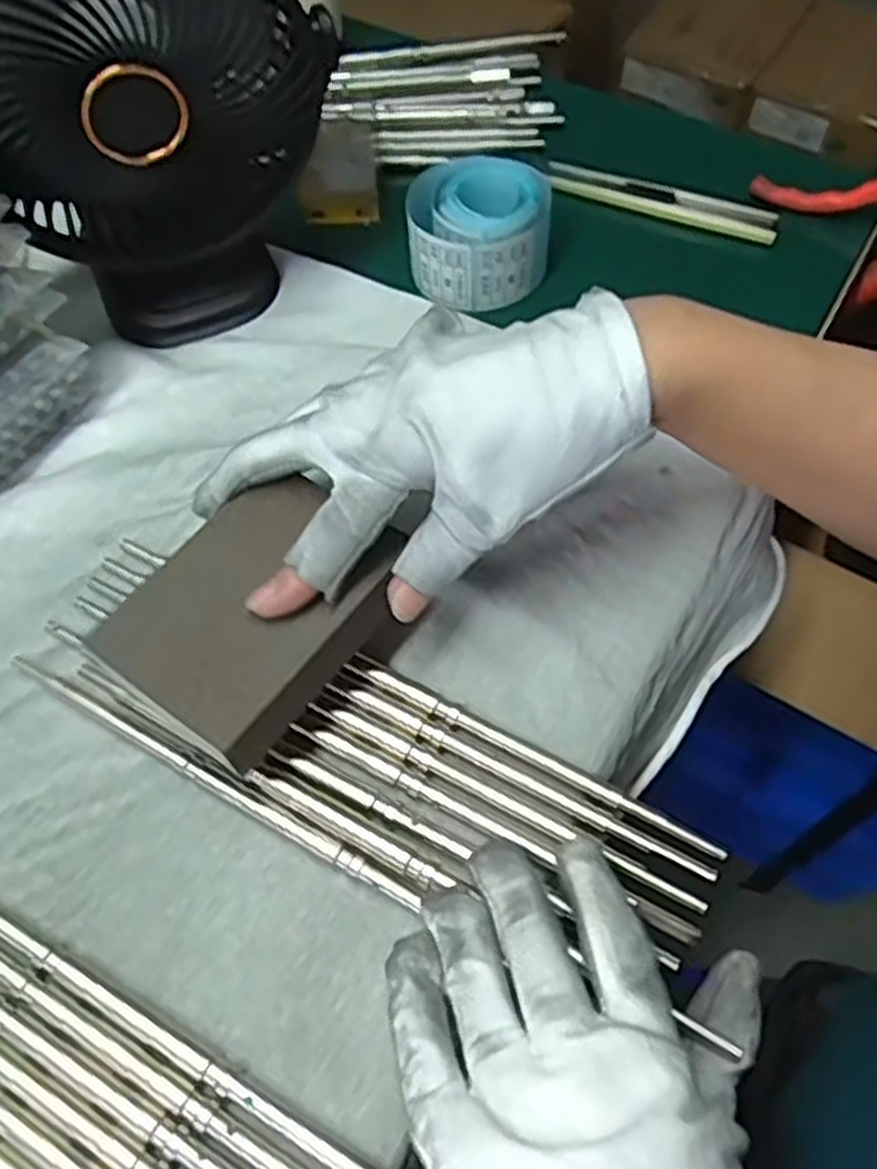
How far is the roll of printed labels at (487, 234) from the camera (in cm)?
43.3
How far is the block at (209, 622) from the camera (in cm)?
30.4
